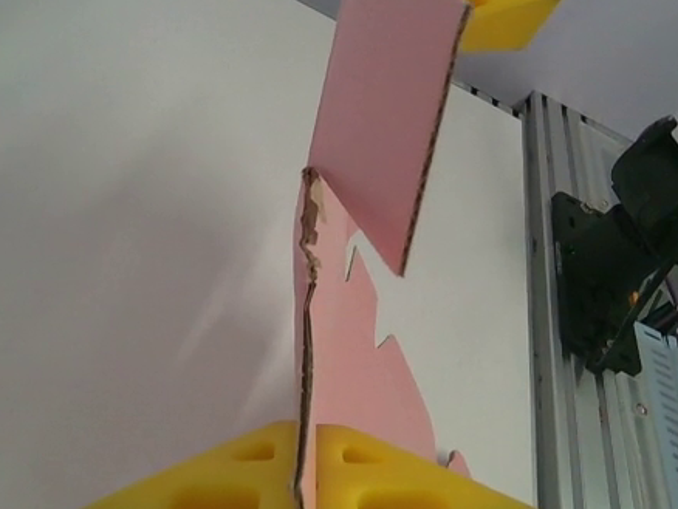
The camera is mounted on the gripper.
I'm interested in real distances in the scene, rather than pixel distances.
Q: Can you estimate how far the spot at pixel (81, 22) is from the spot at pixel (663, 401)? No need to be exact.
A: About 594 millimeters
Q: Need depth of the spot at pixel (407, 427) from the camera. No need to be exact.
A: About 383 millimeters
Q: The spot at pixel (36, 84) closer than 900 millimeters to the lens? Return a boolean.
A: True
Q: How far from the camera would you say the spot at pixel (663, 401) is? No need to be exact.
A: About 511 millimeters
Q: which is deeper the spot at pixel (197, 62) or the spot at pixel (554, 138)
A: The spot at pixel (554, 138)
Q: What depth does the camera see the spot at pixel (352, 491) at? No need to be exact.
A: About 72 millimeters
